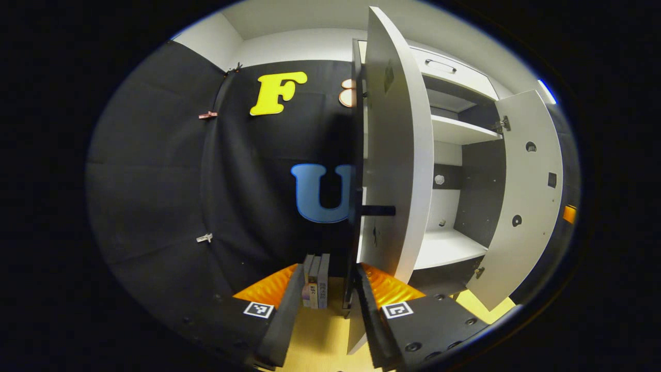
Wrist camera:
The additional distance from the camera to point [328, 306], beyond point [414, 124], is forty-six centimetres.
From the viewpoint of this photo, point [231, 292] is seventy-five centimetres away.
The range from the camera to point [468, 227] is fifty-two centimetres.
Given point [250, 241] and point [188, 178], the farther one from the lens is point [250, 241].
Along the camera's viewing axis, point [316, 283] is fifty-one centimetres out.
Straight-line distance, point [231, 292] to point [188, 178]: eighty-seven centimetres.
